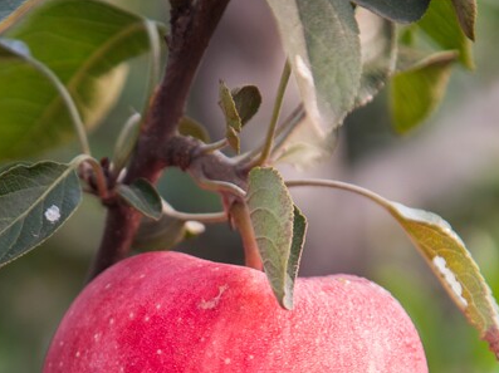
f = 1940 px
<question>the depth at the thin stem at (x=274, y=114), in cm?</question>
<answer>roughly 39.0 cm</answer>
